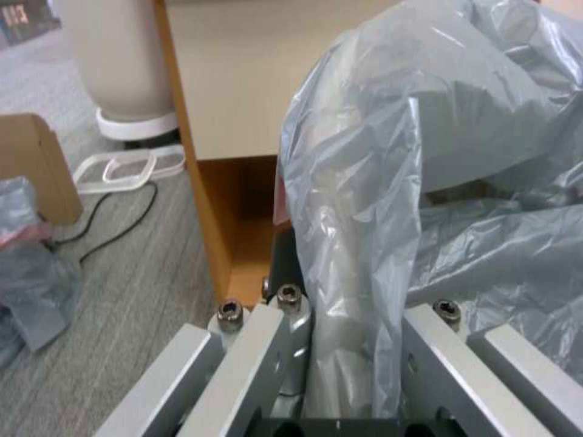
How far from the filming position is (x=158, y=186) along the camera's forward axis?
896 mm

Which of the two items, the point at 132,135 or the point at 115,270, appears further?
the point at 132,135

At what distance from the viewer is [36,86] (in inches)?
66.73

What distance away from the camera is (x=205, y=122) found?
1.152 feet

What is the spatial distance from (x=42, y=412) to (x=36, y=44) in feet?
10.151

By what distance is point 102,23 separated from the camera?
0.817m

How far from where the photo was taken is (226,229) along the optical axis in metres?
0.515

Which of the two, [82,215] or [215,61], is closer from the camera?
[215,61]

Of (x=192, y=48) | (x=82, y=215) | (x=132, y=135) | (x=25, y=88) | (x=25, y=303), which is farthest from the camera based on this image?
(x=25, y=88)

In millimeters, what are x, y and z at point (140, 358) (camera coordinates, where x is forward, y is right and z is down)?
(521, -269, 185)

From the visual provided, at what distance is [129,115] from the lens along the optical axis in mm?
966

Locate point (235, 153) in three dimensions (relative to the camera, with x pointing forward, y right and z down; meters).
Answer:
(0.370, -0.072, -0.060)

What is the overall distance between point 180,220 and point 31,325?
0.341m

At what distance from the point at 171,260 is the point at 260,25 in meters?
0.505

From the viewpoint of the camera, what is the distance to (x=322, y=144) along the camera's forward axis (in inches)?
4.35

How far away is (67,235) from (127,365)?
40.6 cm

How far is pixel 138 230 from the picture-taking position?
0.763 meters

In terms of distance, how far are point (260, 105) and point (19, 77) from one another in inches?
91.07

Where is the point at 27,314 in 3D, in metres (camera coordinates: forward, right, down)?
(0.517, -0.467, 0.126)

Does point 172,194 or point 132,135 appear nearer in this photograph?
point 172,194

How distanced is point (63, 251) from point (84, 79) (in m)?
0.452

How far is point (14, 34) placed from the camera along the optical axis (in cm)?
290.4

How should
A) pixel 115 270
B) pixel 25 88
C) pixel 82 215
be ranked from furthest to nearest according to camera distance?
1. pixel 25 88
2. pixel 82 215
3. pixel 115 270
